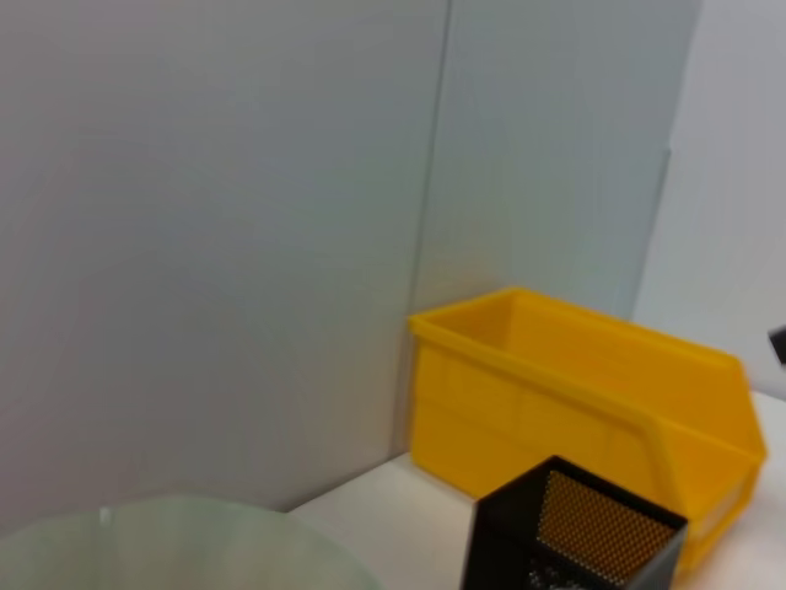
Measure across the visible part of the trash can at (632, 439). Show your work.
Physical span: about 24.6 cm
Opposite edges: (414, 351), (754, 489)
Span in the image = sqrt((754 - 414)^2 + (489 - 351)^2) = 367 px
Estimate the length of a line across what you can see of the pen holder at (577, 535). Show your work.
Physical span: about 9.8 cm
Opposite edges: (473, 523), (687, 523)
Span in the image = 687 - 473 = 214 px
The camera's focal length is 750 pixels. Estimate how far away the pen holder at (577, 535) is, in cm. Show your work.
Depth = focal length * physical span / span in the image = 750 * 9.8 / 214 = 34.3 cm
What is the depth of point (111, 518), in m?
0.388
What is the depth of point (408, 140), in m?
0.481
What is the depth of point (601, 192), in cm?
70.9
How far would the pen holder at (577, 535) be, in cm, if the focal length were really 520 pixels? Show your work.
Depth = focal length * physical span / span in the image = 520 * 9.8 / 214 = 23.8 cm
